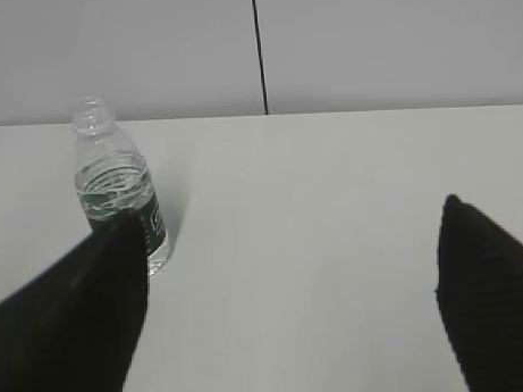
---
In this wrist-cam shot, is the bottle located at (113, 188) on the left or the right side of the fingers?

Left

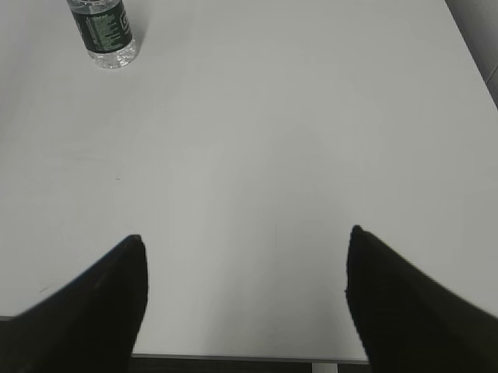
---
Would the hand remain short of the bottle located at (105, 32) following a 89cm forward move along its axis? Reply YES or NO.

NO

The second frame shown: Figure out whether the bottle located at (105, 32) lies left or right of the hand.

Left

